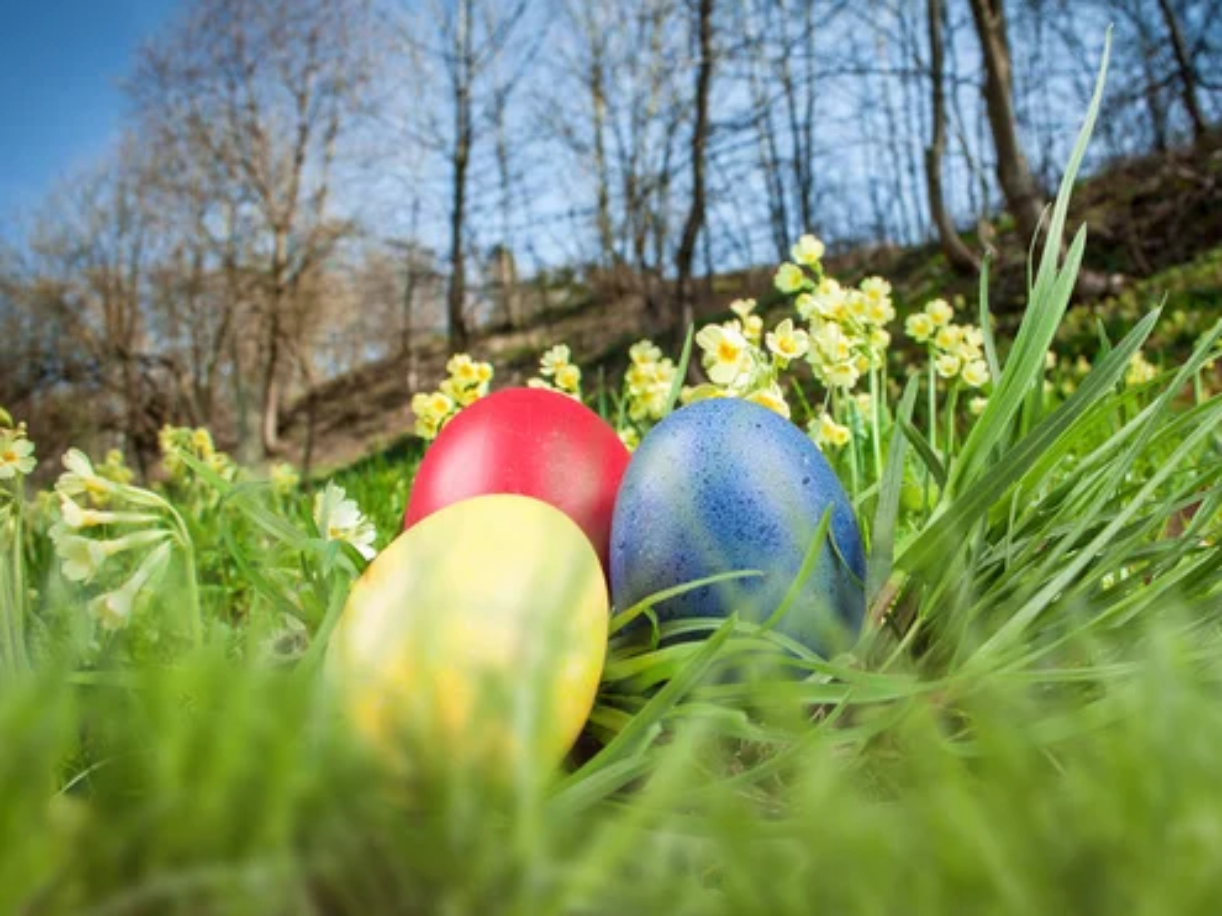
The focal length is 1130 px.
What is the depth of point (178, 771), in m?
0.101
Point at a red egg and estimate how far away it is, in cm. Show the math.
Pixel: (527, 460)
Edge pixels: (428, 453), (625, 465)
Apparent size = √((625 - 428)² + (465 - 453)²) = 197 px
Physical size ≈ 4.5 cm
Distance from the camera = focal length · physical size / apparent size = 1130 · 4.5 / 197 = 25.8 cm
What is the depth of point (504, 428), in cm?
25.9
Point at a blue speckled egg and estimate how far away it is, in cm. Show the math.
Pixel: (736, 524)
Edge pixels: (633, 455), (862, 603)
Apparent size = √((862 - 633)² + (603 - 455)²) = 273 px
Physical size ≈ 5.4 cm
Distance from the camera = focal length · physical size / apparent size = 1130 · 5.4 / 273 = 22.4 cm
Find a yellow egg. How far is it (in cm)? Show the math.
Pixel: (475, 638)
Edge pixels: (374, 744), (578, 529)
Apparent size = √((578 - 374)² + (744 - 529)²) = 296 px
Physical size ≈ 4.5 cm
Distance from the camera = focal length · physical size / apparent size = 1130 · 4.5 / 296 = 17.2 cm
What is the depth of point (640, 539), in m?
0.227
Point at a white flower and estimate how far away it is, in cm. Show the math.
Pixel: (95, 549)
Edge pixels: (58, 556), (169, 537)
Apparent size = √((169 - 58)² + (556 - 537)²) = 113 px
Physical size ≈ 2.0 cm
Distance from the camera = focal length · physical size / apparent size = 1130 · 2.0 / 113 = 20.0 cm
